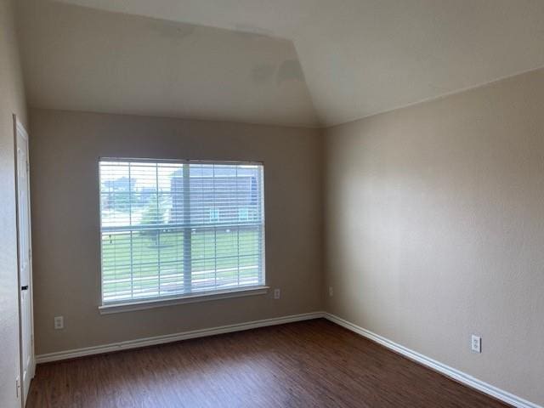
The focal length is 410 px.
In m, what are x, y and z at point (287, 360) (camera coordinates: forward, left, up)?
(3.71, -0.14, -1.43)

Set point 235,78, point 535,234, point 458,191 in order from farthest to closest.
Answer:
point 235,78
point 458,191
point 535,234

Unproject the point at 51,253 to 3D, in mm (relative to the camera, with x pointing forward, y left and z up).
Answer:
(3713, 2019, -455)

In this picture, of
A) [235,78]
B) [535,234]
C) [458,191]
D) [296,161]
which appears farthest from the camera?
[296,161]

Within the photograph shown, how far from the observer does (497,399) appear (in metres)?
2.92

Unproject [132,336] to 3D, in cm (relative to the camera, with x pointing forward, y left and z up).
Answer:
(403, 139, -131)

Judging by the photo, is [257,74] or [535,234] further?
[257,74]

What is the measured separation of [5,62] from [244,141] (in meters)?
2.50

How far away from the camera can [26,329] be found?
124 inches

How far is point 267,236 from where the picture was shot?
4.70 m

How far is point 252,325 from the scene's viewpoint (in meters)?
4.61

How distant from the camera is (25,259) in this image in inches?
123

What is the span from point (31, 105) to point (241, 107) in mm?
1954

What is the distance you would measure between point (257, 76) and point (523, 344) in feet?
10.3

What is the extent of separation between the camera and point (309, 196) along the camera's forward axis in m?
4.93

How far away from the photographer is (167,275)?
4.22m

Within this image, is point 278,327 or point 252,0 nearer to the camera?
point 252,0

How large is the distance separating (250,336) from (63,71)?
10.2ft

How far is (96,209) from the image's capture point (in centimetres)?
387

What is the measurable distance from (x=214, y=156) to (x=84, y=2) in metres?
1.88

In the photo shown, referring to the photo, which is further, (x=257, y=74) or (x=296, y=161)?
(x=296, y=161)

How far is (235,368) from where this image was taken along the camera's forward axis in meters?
3.56

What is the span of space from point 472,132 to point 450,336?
1.65m
